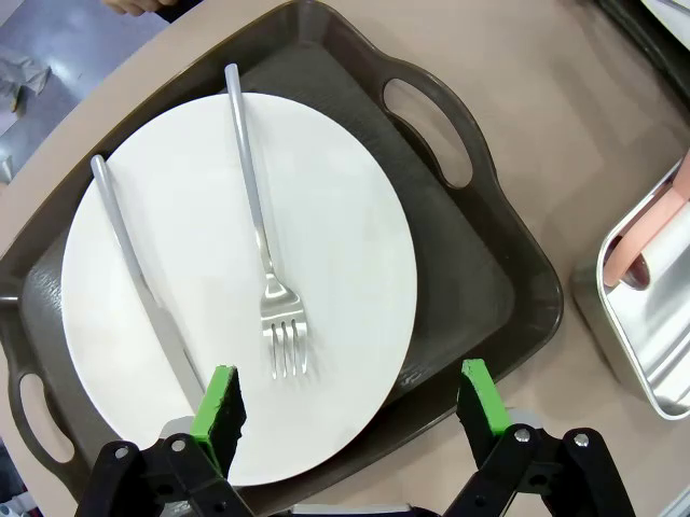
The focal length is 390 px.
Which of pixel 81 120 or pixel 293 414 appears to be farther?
pixel 81 120

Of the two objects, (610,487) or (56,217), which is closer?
(610,487)

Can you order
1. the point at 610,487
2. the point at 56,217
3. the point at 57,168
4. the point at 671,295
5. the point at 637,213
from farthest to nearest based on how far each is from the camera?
1. the point at 57,168
2. the point at 56,217
3. the point at 671,295
4. the point at 637,213
5. the point at 610,487

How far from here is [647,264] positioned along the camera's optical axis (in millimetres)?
178

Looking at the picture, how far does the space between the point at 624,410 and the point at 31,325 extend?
483 millimetres

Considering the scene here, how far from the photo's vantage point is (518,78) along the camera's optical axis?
243mm

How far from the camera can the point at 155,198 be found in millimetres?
246

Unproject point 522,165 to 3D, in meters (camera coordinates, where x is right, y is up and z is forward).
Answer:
(0.119, 0.066, 0.237)

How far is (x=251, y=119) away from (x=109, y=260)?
14.2 cm

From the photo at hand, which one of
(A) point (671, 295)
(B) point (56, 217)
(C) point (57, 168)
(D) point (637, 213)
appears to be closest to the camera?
(D) point (637, 213)

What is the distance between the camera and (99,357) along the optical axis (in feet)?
0.78

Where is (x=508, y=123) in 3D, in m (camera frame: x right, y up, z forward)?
(0.113, 0.097, 0.241)

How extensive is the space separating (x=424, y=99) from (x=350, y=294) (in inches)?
5.62

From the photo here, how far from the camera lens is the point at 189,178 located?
245mm

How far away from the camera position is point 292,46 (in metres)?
0.26

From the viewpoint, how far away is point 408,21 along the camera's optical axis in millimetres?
258

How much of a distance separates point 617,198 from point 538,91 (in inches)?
3.77

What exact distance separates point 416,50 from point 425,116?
58mm

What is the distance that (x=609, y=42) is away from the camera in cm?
23.8

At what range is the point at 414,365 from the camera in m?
0.23

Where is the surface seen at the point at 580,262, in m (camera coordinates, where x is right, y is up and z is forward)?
(0.152, 0.001, 0.220)

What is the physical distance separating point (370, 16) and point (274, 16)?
0.250 feet

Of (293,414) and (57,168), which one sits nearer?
(293,414)
